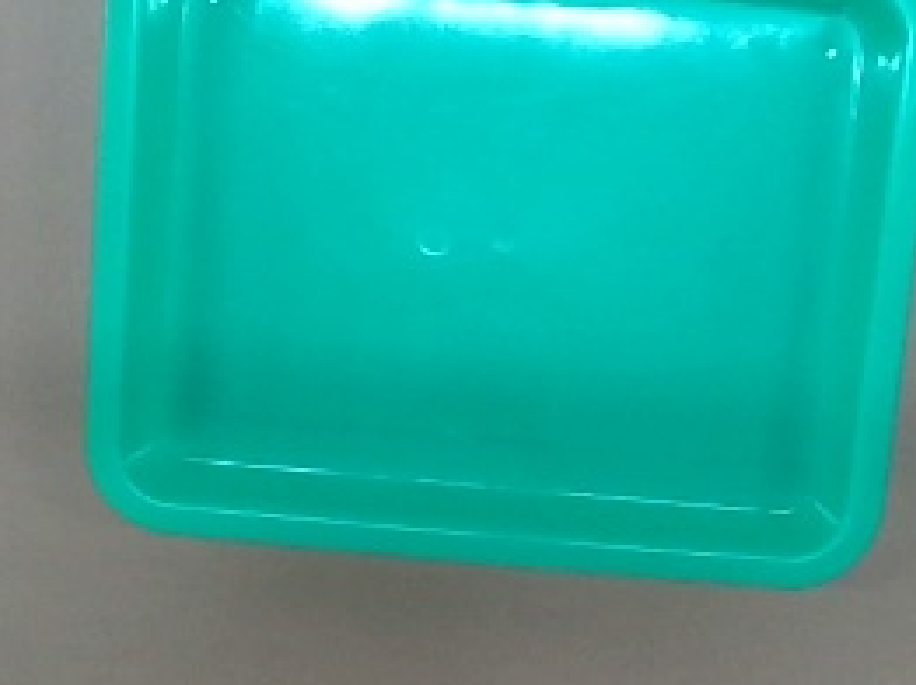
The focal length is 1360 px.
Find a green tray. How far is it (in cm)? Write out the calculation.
Position in the image: (512, 221)
Opposite edges: (99, 206), (911, 274)
Apparent size = √((911 − 99)² + (274 − 206)²) = 815 px
Actual size ≈ 32.9 cm
Distance = focal length × actual size ÷ apparent size = 1360 × 32.9 ÷ 815 = 54.9 cm
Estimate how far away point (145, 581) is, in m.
0.60
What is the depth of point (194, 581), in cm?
59.7
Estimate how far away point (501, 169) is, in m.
0.57
